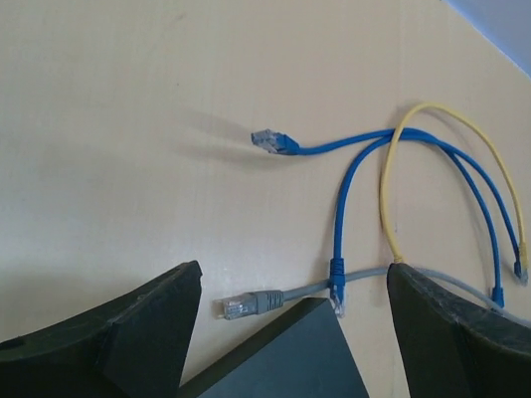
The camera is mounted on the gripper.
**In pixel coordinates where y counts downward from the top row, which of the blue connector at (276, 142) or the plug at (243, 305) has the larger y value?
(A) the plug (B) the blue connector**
A

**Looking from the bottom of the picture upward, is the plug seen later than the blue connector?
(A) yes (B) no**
B

